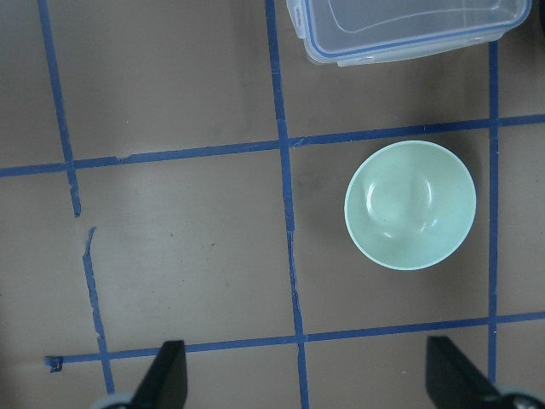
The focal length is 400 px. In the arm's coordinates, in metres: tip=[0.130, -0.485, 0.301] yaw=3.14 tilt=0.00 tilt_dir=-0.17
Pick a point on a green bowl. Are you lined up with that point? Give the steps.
Green bowl: at (411, 198)
Going straight down, the gripper lands at: (285, 224)
Gap right in the image ≈ 0.146 m
Gap up in the image ≈ 0.028 m
Image right, in the arm's axes = (cos(yaw), sin(yaw)) = (cos(3.14), sin(3.14)) = (-1.000, 0.002)
Image up, in the arm's axes = (-sin(yaw), cos(yaw)) = (-0.002, -1.000)
Move = gap right × image right + gap up × image up = 0.146 × (-1.000, 0.002) + 0.028 × (-0.002, -1.000) = (-0.146, -0.028) m
New position = tip + move = (0.130, -0.485) + (-0.146, -0.028) = (-0.016, -0.513) m
Length of the move = √((-0.146)² + (-0.028)²) = 0.149 m
Lined up (within 0.02 m)? 0.149 ≥ 0.02, so no
